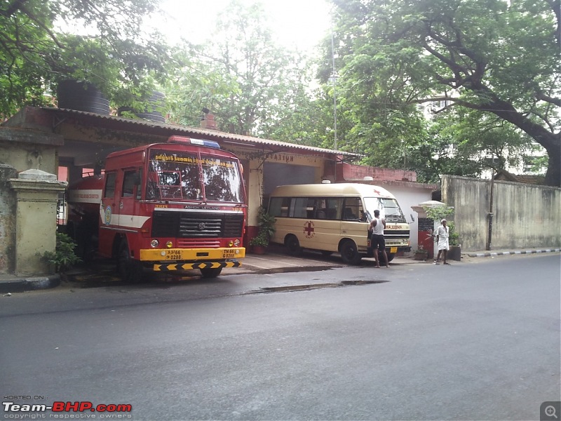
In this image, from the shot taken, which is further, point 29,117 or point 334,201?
point 334,201

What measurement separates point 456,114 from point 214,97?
13068 millimetres

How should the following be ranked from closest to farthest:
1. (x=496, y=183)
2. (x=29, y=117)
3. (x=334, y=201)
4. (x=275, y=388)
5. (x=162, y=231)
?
(x=275, y=388)
(x=162, y=231)
(x=29, y=117)
(x=334, y=201)
(x=496, y=183)

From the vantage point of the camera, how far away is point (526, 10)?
1886 centimetres

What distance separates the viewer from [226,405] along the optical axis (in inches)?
144

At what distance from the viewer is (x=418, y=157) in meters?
25.1

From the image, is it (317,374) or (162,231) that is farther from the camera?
(162,231)

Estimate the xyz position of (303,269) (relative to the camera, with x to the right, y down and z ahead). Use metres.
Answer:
(0.65, 1.65, 12.66)

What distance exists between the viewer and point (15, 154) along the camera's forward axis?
34.8 feet

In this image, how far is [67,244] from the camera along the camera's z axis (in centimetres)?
955

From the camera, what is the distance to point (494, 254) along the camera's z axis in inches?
722

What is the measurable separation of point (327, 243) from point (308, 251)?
10.2 ft

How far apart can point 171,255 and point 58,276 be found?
2.27 meters

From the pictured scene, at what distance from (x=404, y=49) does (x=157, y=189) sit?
11.9 meters

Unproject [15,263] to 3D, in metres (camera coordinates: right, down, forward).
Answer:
(-5.16, 1.03, 8.87)

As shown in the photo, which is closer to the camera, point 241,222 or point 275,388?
point 275,388

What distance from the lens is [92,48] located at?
10320mm

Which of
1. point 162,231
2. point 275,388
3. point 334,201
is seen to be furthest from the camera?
point 334,201

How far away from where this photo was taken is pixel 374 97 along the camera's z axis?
19.5m

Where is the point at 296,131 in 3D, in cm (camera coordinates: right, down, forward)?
(95, -453, 2612)

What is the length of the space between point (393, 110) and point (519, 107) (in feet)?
22.4

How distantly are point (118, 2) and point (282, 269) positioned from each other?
765cm

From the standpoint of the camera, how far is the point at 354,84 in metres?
18.5
